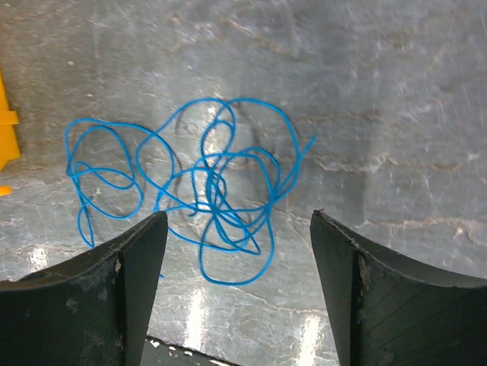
From the tips of the fingers, how far is it to the yellow plastic bin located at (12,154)? Spell it out. Two hundred four millimetres
